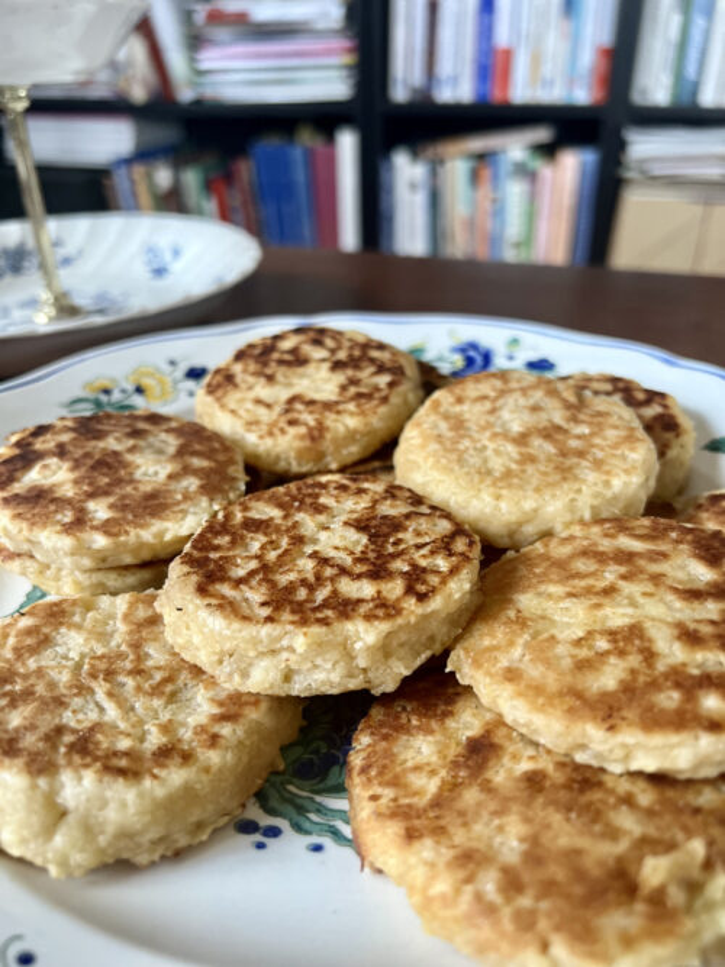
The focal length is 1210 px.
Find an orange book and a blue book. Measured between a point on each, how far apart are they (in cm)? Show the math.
Orange book: pixel (483, 210), depth ≈ 209.0 cm
Blue book: pixel (586, 206), depth ≈ 202.4 cm
Difference in the image plane ≈ 16.5 cm
Depth difference = 209.0 - 202.4 = 6.6 cm
Straight-line distance = √(difference in the image plane² + depth difference²) = √(16.5² + 6.6²) = 17.8 cm
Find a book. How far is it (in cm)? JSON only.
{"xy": [487, 142], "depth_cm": 205.6}
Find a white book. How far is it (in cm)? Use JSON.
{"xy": [348, 189], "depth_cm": 212.4}
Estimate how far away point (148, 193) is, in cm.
213.5
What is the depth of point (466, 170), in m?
2.051
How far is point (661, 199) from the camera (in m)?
1.950
